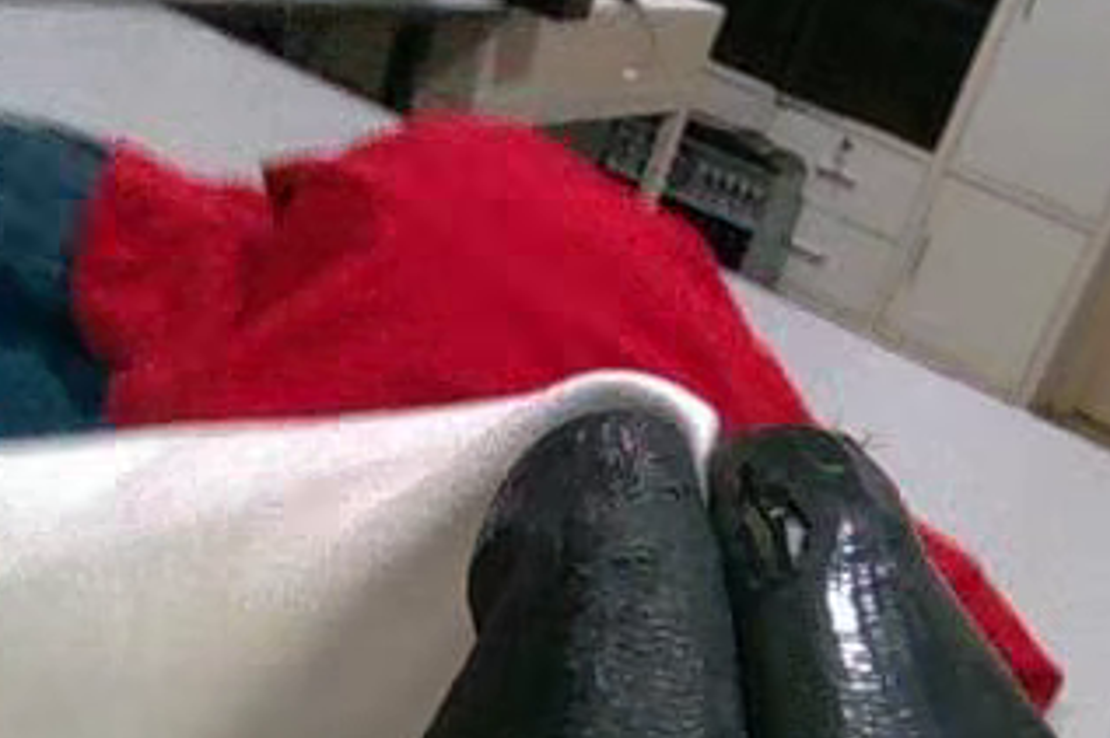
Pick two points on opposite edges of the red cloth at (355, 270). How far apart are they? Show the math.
Real span ≈ 18.8 cm
Edges: (75, 269), (719, 273)
Span in the image = √((719 − 75)² + (273 − 269)²) = 644 px
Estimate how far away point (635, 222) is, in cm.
43.0
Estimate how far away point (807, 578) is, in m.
0.073
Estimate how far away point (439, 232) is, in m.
0.385
